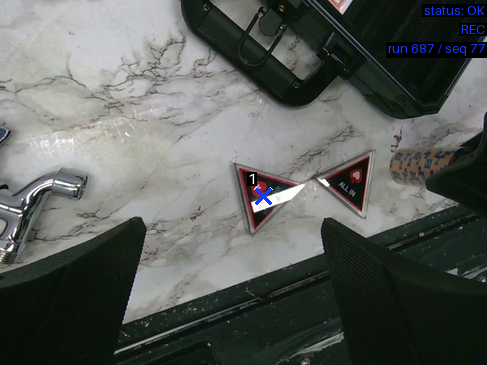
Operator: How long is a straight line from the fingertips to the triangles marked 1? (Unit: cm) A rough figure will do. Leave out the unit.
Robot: 13
